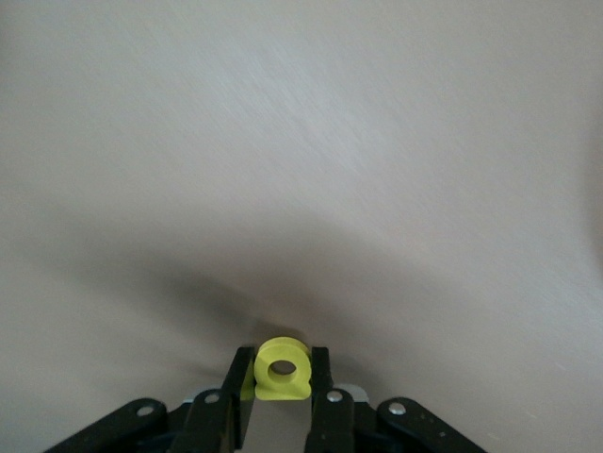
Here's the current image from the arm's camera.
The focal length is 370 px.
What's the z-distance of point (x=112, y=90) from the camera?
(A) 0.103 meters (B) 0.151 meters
(B) 0.151 meters
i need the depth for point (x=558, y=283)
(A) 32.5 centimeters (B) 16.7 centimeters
(B) 16.7 centimeters
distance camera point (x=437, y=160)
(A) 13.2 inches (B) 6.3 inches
(B) 6.3 inches
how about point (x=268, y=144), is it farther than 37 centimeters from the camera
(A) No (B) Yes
(A) No
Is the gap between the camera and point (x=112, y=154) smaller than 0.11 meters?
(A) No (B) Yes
(A) No
